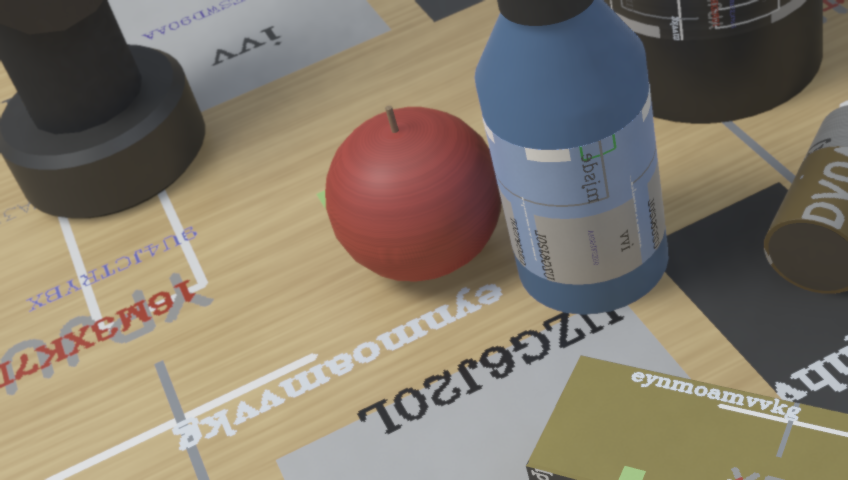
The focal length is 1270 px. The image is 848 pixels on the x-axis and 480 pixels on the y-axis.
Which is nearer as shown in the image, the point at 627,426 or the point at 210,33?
the point at 627,426

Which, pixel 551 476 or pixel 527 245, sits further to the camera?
pixel 527 245

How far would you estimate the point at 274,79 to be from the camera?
1.920 ft

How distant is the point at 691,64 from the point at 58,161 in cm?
25.4

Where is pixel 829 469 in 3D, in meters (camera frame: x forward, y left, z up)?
(0.330, -0.105, -0.060)

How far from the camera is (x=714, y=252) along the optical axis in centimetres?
44.6

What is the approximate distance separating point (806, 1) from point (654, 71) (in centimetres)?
6.1

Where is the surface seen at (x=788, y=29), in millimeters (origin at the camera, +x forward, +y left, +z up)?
(475, -136, 79)

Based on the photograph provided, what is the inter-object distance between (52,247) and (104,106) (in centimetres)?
6.3

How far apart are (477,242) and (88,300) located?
0.162 m

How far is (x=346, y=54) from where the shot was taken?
58.8 centimetres

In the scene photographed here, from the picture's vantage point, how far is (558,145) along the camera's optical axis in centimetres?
38.7

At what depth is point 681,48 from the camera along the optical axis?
0.476m

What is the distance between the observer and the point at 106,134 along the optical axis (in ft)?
1.700

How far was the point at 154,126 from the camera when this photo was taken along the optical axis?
1.710ft

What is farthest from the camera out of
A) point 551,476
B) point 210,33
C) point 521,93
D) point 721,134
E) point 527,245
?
point 210,33

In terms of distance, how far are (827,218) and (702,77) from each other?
0.330 ft

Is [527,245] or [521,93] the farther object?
[527,245]

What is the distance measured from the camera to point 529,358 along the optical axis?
1.407ft

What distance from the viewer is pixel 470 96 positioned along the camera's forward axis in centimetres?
54.4

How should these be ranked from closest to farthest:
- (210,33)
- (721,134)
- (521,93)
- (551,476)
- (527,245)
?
(551,476) → (521,93) → (527,245) → (721,134) → (210,33)

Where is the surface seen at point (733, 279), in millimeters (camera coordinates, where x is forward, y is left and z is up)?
(435, -106, -14)

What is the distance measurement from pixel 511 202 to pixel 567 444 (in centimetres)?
9.6
